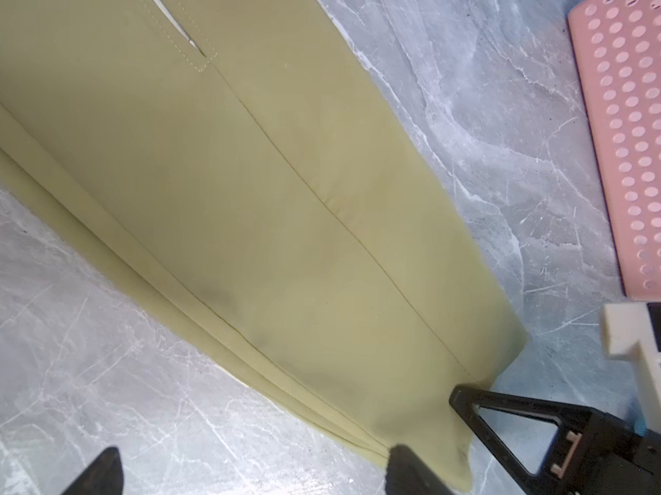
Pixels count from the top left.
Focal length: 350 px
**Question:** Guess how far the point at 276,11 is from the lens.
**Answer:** approximately 262 mm

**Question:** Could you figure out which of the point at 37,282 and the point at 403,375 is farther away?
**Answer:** the point at 403,375

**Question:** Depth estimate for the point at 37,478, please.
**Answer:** approximately 144 mm

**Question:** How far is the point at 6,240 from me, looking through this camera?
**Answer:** approximately 151 mm

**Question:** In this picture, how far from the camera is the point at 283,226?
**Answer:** approximately 240 mm

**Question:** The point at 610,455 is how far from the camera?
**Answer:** approximately 229 mm

